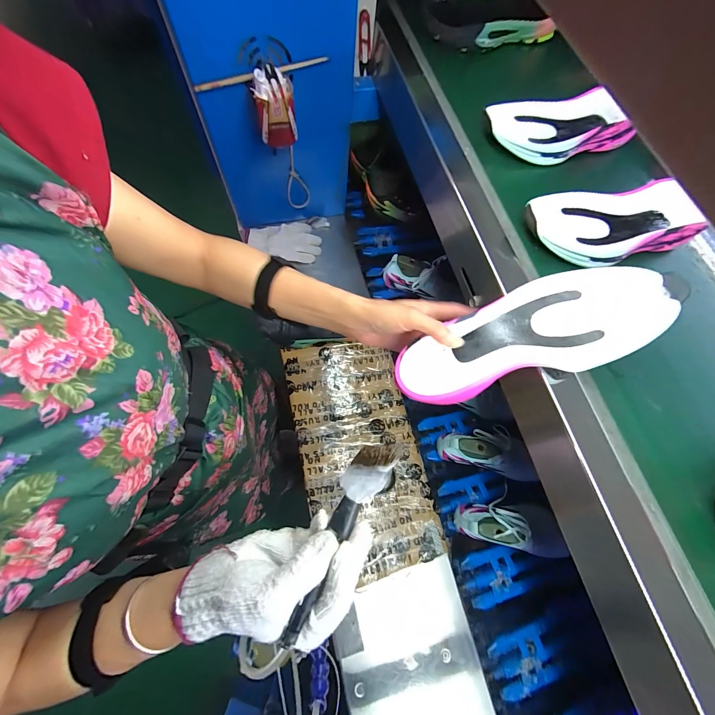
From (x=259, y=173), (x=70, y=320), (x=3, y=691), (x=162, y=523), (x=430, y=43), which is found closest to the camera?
(x=70, y=320)

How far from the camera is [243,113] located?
23.34 inches

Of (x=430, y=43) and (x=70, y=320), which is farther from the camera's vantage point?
(x=430, y=43)

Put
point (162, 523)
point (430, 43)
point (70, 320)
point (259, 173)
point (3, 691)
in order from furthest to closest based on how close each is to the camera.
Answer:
point (259, 173), point (430, 43), point (162, 523), point (3, 691), point (70, 320)

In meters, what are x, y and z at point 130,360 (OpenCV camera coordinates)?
(-0.163, 0.002, 0.226)

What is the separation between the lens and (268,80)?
0.51 meters

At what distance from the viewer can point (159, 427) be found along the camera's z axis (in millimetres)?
270

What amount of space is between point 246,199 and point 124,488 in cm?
74.0

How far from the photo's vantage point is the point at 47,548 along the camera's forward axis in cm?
19.3

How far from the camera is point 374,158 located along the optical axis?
821 millimetres

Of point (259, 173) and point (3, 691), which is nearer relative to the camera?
point (3, 691)

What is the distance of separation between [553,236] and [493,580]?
63.5 cm

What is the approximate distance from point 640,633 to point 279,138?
1143 millimetres

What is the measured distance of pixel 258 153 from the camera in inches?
26.40

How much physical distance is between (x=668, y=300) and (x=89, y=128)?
0.48m

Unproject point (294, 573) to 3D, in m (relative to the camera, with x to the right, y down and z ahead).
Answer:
(-0.045, 0.155, 0.226)

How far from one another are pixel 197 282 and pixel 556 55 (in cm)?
74.5

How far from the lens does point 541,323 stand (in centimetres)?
32.5

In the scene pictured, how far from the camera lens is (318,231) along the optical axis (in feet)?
2.77

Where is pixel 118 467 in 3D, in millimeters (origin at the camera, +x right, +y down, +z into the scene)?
(-173, 79, 228)

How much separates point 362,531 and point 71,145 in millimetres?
337

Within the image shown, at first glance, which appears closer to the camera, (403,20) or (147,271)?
(147,271)

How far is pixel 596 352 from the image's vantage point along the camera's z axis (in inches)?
11.93
